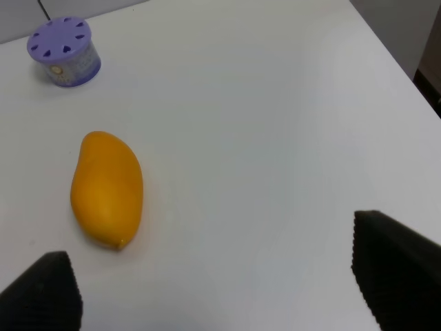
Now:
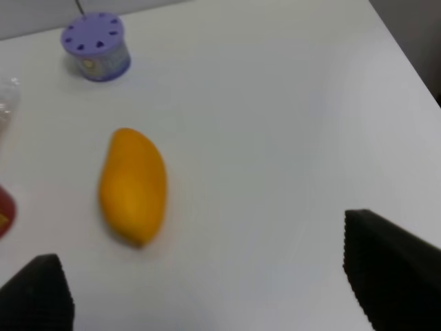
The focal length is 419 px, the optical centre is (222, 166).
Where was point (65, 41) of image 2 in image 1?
[31, 48]
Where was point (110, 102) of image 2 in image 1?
[81, 107]
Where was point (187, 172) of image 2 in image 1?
[163, 172]
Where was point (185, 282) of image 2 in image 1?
[167, 281]
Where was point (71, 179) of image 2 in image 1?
[45, 187]
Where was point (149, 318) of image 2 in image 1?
[131, 320]
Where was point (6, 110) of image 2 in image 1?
out of view
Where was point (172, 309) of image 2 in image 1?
[155, 310]
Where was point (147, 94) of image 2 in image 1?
[118, 97]
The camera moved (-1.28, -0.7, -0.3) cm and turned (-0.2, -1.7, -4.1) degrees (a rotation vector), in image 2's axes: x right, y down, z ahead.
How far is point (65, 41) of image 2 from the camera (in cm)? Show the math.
In image 1: (31, 48)
Lens distortion: small
Corrected for the turn = (31, 48) rotated by (0.2, 1.7, 4.1) degrees = (54, 35)
Shift in x = 54 − 65 = -11 px
Pixels from centre = 54 − 222 = -168 px
Depth = (focal length × move right − pixels from centre × move ahead) / shift = (419 × (-1.28) − (-168) × (-0.3)) / (-11) = (-536.32 − 50.4) / (-11) = -586.72 / (-11) = 53.3 cm
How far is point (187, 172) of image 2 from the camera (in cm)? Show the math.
In image 1: (163, 172)
Lens distortion: small
Corrected for the turn = (163, 172) rotated by (0.2, 1.7, 4.1) degrees = (175, 167)
Shift in x = 175 − 187 = -12 px
Pixels from centre = 175 − 222 = -47 px
Depth = (focal length × move right − pixels from centre × move ahead) / shift = (419 × (-1.28) − (-47) × (-0.3)) / (-12) = (-536.32 − 14.1) / (-12) = -550.42 / (-12) = 45.9 cm
